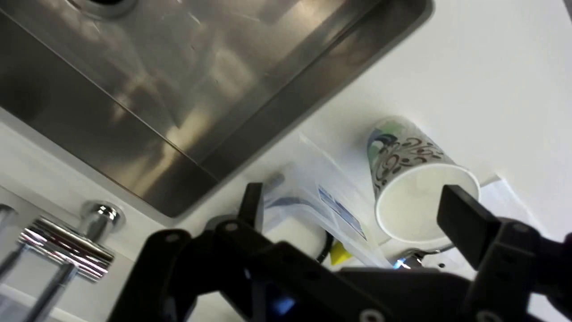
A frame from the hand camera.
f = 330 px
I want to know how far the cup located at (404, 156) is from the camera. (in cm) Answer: About 26.7 centimeters.
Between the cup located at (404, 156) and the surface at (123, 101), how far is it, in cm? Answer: About 45.5 centimeters.
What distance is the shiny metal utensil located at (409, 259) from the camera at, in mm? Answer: About 459 millimeters.
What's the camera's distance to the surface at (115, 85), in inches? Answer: About 20.3 inches.
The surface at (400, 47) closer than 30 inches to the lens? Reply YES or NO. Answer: YES.
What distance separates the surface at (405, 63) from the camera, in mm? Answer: About 326 millimeters.
